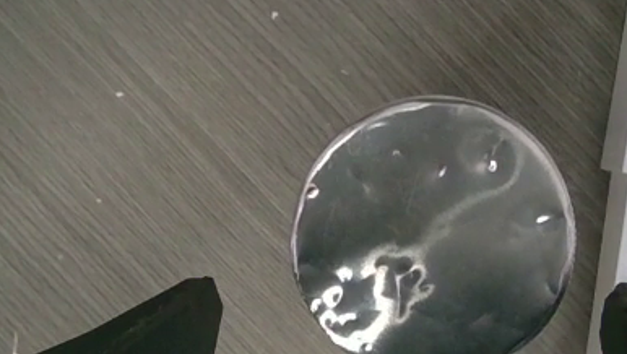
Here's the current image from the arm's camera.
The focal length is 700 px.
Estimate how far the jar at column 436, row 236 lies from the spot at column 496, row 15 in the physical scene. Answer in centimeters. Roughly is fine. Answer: 16 cm
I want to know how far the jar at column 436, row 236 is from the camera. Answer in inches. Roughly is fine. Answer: 5 in
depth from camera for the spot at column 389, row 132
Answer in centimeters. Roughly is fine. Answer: 14 cm
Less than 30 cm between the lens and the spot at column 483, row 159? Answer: yes
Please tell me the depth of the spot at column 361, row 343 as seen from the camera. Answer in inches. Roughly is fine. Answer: 6 in
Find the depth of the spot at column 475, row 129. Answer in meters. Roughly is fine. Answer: 0.13 m
